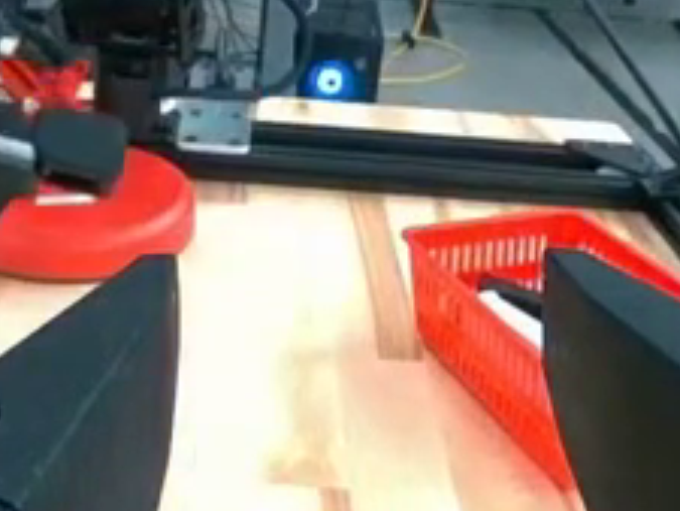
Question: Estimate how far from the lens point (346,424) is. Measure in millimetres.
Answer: 456 mm.

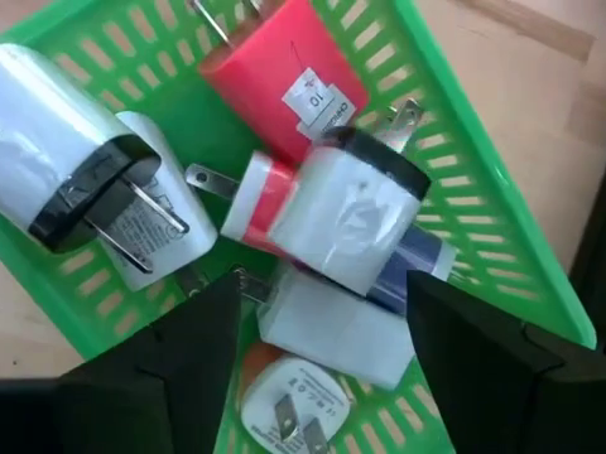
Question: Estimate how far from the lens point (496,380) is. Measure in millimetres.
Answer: 68 mm.

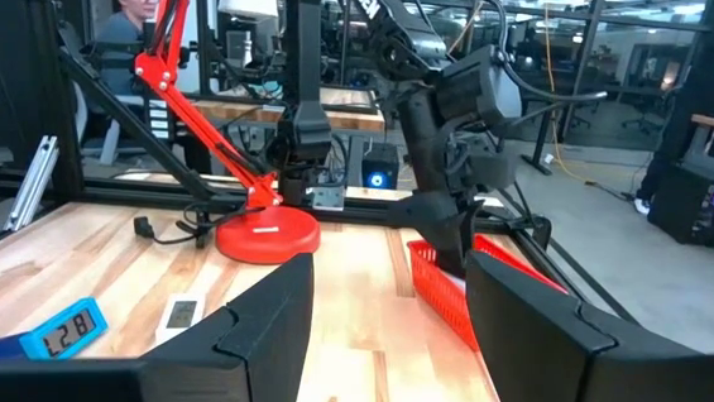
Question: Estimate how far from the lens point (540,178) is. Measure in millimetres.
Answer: 4154 mm.

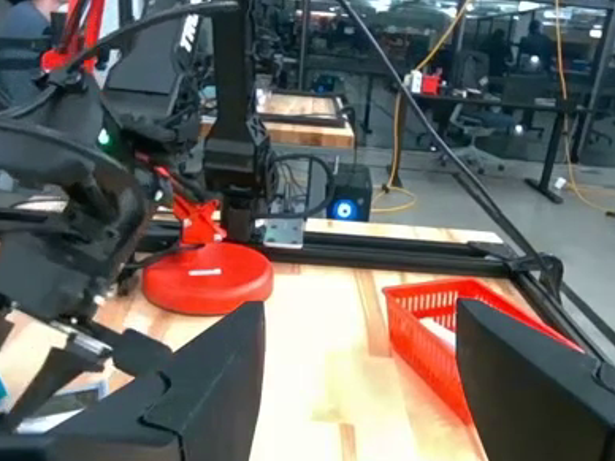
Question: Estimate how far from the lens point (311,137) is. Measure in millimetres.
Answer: 1509 mm.

